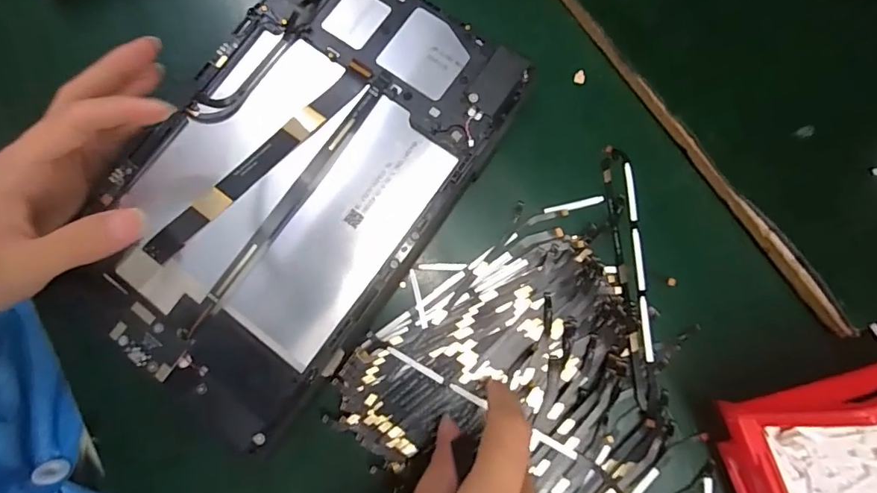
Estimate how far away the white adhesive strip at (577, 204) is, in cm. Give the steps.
Endpoints: (542, 214), (604, 199)
Actual size ≈ 3.4 cm
Size in pixels = √((604 − 542)² + (214 − 199)²) = 64 px
Focal length ≈ 500 px
Depth = focal length × actual size ÷ size in pixels = 500 × 3.4 ÷ 64 = 26.6 cm
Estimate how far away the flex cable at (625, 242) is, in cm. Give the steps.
Endpoints: (618, 150), (644, 360)
Actual size ≈ 11.2 cm
Size in pixels = √((644 − 618)² + (360 − 150)²) = 212 px
Depth = focal length × actual size ÷ size in pixels = 500 × 11.2 ÷ 212 = 26.4 cm
